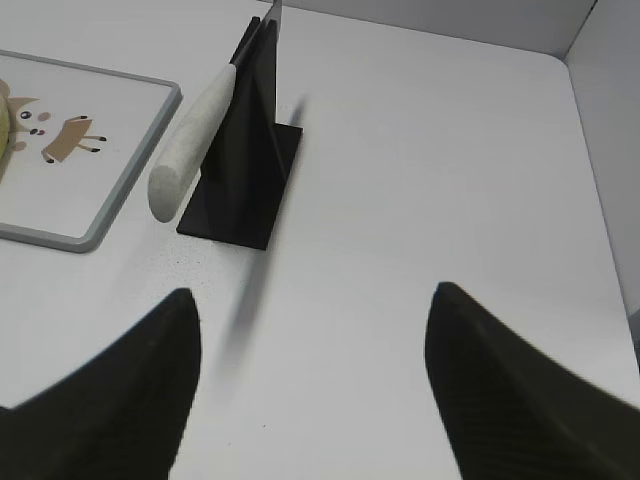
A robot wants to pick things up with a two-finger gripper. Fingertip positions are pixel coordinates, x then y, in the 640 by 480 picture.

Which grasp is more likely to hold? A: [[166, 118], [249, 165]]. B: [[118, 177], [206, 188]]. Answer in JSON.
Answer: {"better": "A", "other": "off_balance"}

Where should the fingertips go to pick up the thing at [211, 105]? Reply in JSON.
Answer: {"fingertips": [[171, 128], [249, 142]]}

